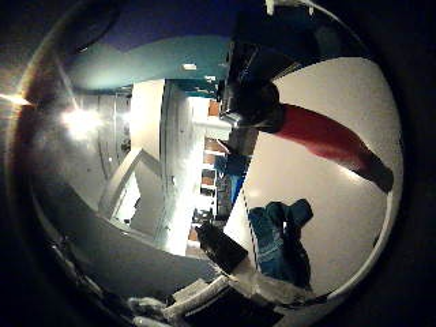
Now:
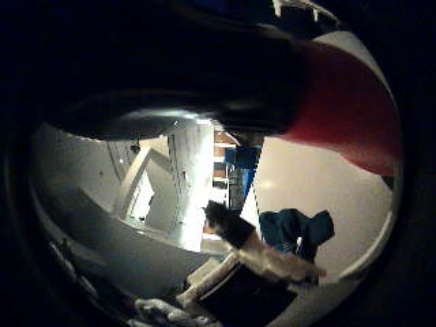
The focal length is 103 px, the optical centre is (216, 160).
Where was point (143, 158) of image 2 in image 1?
[133, 159]
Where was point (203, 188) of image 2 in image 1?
[191, 194]
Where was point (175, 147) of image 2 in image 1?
[165, 150]
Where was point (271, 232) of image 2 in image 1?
[260, 222]
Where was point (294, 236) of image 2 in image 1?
[281, 221]
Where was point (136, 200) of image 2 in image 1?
[122, 201]
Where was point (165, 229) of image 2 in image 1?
[150, 233]
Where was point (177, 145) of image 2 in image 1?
[168, 148]
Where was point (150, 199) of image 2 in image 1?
[136, 201]
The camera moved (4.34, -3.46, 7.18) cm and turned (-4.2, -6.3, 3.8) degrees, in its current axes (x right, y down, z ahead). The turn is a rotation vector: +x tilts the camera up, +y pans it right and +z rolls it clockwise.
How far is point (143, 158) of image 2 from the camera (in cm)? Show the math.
Same point in image 1: (133, 159)
Lens distortion: too large to triangulate
Depth by eye ≈ 335.5 cm
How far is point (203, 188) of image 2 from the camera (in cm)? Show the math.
Same point in image 1: (191, 194)
Lens distortion: small
Without the rotation = (191, 194) rotated by (4.2, 6.3, -3.8) degrees = (205, 186)
Shift in x = 205 − 203 = 2 px, too small to triangulate
Depth by eye ≈ 623.8 cm
